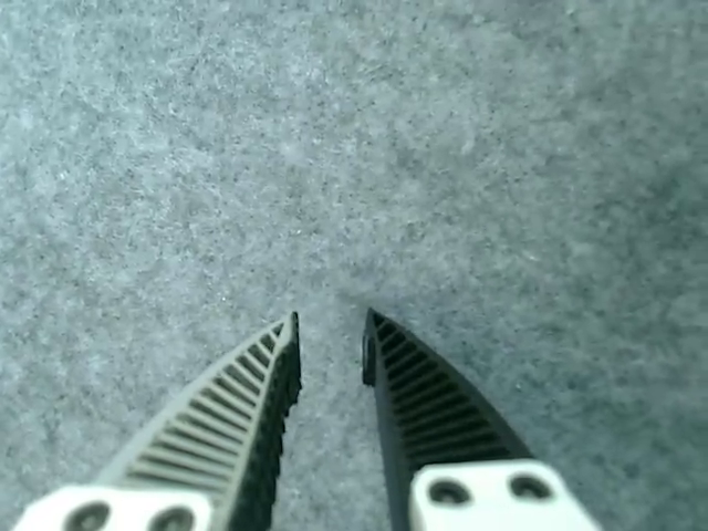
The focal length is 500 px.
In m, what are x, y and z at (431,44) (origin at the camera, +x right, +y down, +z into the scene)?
(0.024, -0.068, 0.153)

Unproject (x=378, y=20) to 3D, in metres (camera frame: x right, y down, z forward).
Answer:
(0.008, -0.076, 0.155)

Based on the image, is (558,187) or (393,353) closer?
(393,353)

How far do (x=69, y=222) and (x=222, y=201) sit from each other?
5.3cm

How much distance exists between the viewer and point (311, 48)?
15.7 cm

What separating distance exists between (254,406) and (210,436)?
0.035 feet

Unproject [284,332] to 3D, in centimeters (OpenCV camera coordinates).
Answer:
(-1.6, 1.6, 12.0)

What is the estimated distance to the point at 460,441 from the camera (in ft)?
0.287

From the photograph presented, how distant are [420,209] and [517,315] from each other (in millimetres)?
42

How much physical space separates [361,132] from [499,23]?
5.3cm

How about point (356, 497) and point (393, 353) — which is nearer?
point (393, 353)

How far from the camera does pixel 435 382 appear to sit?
104 millimetres

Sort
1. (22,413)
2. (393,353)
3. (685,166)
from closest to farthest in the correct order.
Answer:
(393,353) < (685,166) < (22,413)

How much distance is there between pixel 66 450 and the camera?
163mm

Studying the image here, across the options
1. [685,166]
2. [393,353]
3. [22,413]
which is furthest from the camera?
[22,413]

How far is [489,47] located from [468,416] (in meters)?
0.113

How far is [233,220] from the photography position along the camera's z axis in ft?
0.518

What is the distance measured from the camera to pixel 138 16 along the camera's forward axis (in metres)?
0.164

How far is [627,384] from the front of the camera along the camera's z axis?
0.143 m

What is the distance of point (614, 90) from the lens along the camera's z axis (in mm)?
147

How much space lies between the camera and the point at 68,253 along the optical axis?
16.5 cm

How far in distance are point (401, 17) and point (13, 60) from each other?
130 millimetres
